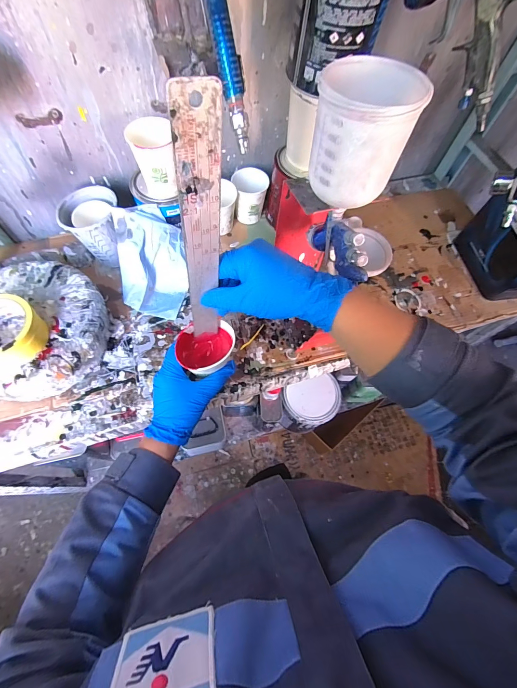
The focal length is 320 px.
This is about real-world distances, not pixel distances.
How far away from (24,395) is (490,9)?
0.769m

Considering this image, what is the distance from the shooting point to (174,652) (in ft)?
0.687

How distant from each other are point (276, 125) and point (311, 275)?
1.380 ft

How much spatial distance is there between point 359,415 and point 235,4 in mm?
1145

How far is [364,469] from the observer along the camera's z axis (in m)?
1.341

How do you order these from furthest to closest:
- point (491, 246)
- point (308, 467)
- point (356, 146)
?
point (308, 467), point (491, 246), point (356, 146)

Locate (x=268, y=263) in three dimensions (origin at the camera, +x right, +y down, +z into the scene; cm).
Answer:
(1.0, -7.7, 29.9)

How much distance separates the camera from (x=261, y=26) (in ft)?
1.416

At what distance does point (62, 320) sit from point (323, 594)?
46.4 cm

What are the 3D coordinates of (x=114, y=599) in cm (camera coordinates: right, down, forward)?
(-13.9, 24.6, 30.9)

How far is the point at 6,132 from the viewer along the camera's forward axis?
1.443 feet

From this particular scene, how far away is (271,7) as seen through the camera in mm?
417

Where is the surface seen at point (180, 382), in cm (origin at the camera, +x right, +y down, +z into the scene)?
(-10.0, 4.9, 40.5)

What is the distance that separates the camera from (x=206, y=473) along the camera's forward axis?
50.27 inches

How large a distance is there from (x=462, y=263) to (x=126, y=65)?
27.53 inches

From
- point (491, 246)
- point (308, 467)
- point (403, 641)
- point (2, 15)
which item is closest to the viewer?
point (403, 641)

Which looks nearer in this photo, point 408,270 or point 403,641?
point 403,641

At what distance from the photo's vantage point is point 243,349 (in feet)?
1.773

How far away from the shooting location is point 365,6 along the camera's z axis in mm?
337

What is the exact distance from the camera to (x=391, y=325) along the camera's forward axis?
0.307 metres

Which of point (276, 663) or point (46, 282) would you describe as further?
point (46, 282)

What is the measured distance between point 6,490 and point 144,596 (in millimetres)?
555

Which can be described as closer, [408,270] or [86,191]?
[86,191]
